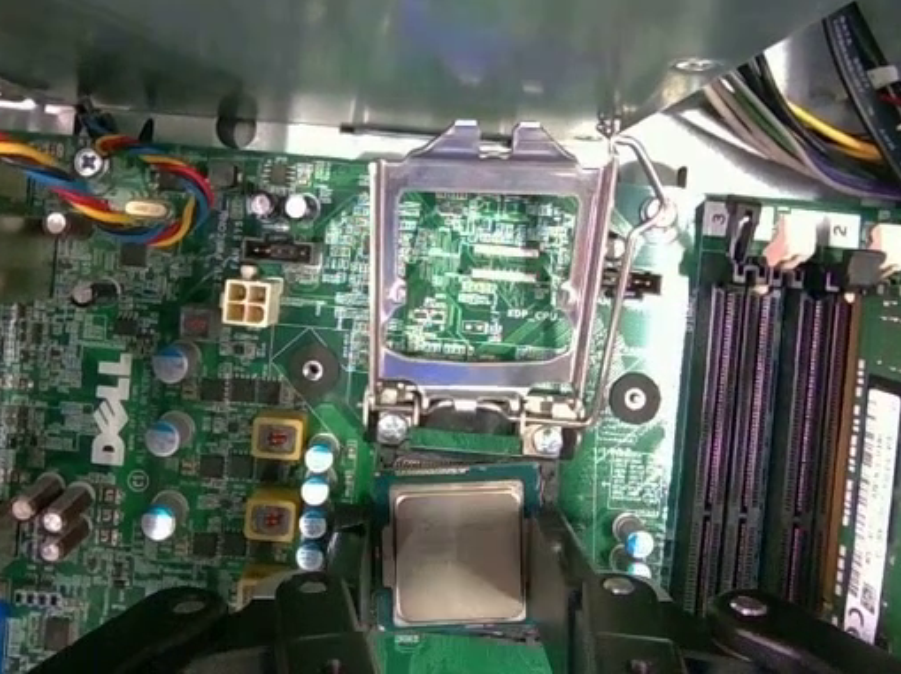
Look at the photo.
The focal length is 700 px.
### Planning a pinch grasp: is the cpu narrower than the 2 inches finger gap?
yes

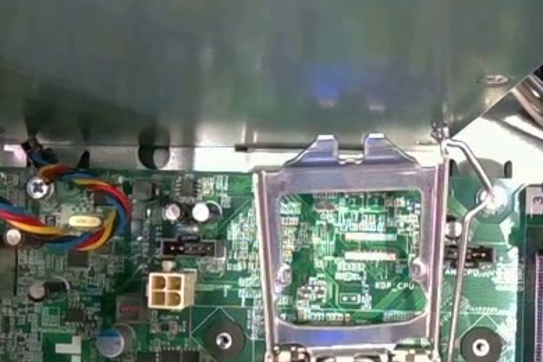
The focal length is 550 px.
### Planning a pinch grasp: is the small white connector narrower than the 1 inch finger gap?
yes

